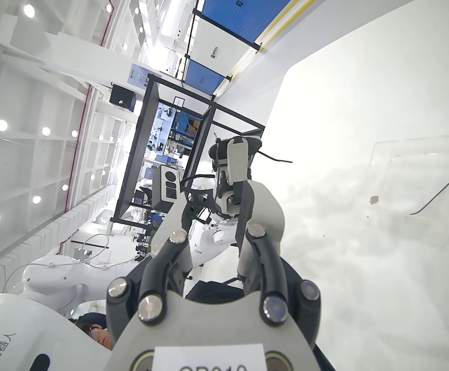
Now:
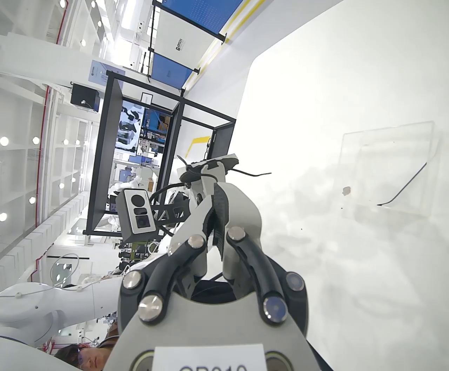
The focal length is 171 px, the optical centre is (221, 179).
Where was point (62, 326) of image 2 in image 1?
[83, 299]
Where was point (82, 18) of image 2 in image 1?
[125, 23]
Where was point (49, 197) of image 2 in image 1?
[80, 186]
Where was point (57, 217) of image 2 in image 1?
[85, 206]
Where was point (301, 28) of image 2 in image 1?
[338, 40]
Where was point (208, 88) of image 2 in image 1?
[237, 95]
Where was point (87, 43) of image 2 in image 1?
[128, 47]
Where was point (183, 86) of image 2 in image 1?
[214, 92]
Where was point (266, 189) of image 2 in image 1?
[289, 194]
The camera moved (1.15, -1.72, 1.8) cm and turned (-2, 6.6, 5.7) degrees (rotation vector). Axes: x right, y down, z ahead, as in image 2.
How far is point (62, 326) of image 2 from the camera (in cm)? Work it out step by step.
In image 1: (83, 299)
Lens distortion: too large to triangulate
Depth by eye ≈ 33.6 cm
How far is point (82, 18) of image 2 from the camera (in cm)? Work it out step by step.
In image 1: (125, 23)
Lens distortion: too large to triangulate
Depth by eye ≈ 325.0 cm
